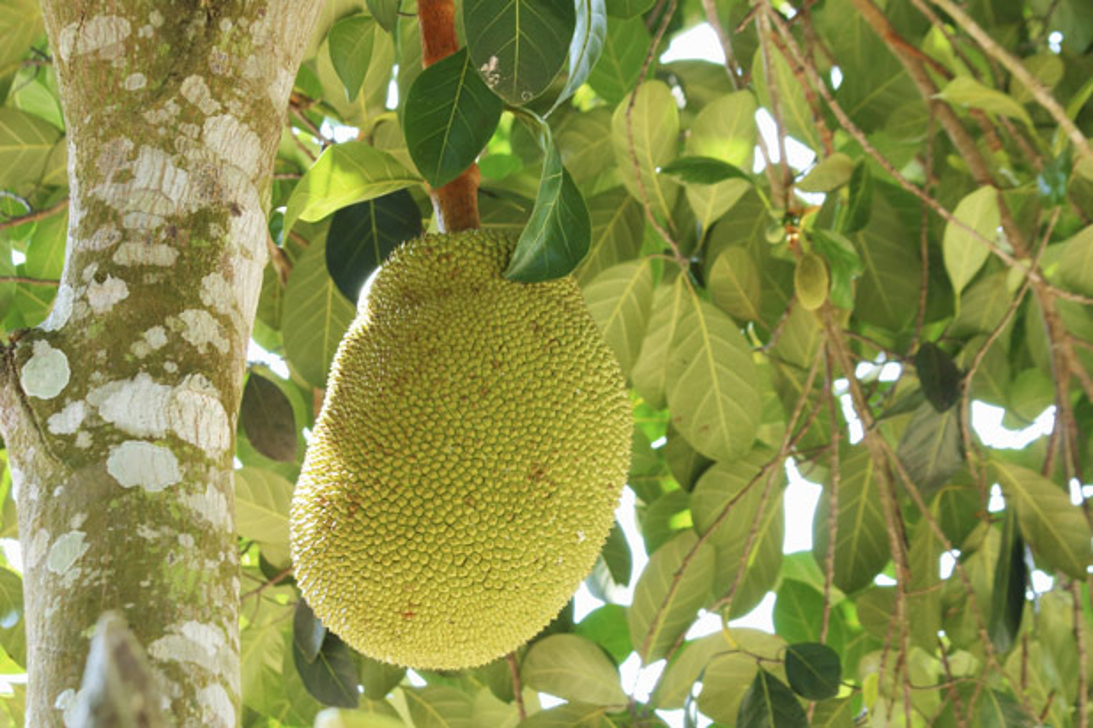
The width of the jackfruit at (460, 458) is 0.24 meters.
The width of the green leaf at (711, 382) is 0.09 meters.
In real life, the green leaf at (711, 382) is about 0.17 meters long.
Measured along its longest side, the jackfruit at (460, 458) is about 0.34 meters.
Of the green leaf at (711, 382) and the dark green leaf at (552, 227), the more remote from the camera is the green leaf.
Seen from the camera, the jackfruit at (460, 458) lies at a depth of 1.36 meters.
